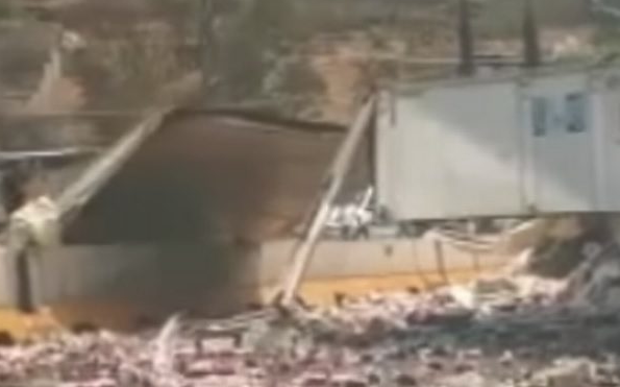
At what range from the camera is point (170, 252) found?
3049 cm

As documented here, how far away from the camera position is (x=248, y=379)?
781 inches

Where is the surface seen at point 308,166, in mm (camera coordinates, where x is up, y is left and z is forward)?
(358, 14, 31075)

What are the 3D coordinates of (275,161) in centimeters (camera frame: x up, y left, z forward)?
(42, 44, 3025)

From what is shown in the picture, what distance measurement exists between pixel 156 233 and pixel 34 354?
858cm

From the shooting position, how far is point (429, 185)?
2563 centimetres

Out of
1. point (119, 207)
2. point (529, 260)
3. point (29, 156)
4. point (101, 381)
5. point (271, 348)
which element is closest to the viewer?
point (101, 381)

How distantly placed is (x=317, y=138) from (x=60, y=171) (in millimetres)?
18333

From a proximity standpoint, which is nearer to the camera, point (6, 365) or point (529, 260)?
point (6, 365)

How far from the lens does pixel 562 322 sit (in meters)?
25.7

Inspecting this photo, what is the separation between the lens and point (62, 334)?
24.9 m

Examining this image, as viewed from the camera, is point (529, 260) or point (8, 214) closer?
point (8, 214)

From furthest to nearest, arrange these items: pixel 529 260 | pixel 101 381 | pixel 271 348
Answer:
pixel 529 260 → pixel 271 348 → pixel 101 381

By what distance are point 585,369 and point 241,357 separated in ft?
10.6

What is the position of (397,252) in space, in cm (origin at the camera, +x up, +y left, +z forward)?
(-97, -142, 3835)

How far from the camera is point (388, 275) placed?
122 feet

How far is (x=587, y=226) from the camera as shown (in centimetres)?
3539

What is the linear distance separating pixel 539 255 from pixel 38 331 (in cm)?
1459

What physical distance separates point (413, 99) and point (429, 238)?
15.7 metres

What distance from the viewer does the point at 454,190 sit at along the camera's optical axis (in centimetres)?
2545

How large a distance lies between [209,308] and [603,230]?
6008 millimetres

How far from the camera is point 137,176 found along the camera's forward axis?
93.7ft

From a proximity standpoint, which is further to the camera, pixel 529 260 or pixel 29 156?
pixel 29 156
